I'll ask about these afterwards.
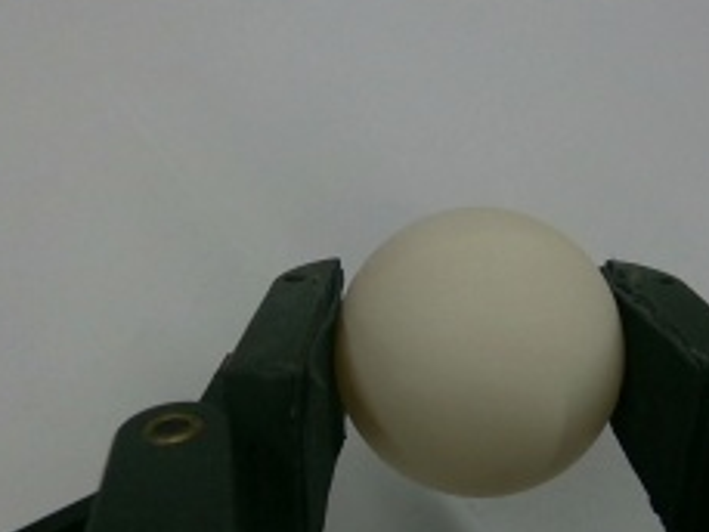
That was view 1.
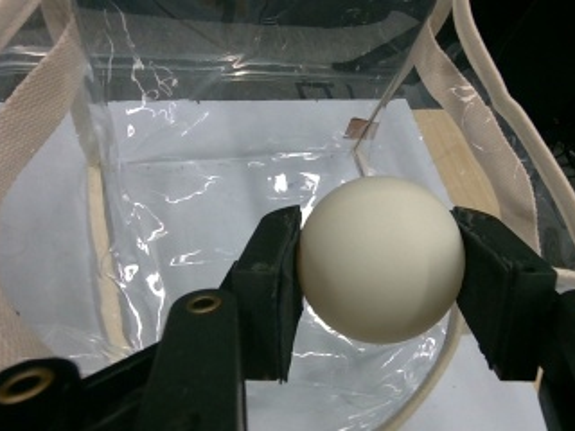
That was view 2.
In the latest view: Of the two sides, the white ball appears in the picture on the right.
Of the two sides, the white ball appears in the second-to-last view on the right.
